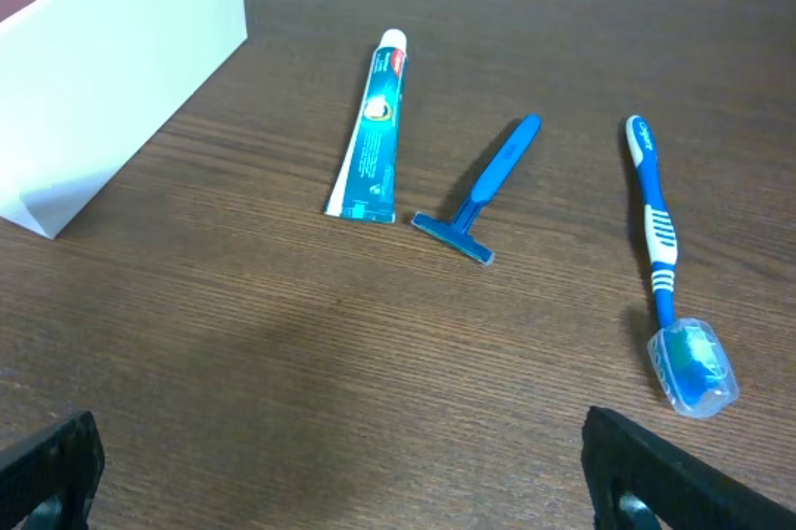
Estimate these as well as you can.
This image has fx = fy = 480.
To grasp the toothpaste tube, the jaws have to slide right.
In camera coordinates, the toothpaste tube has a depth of twenty-four centimetres.
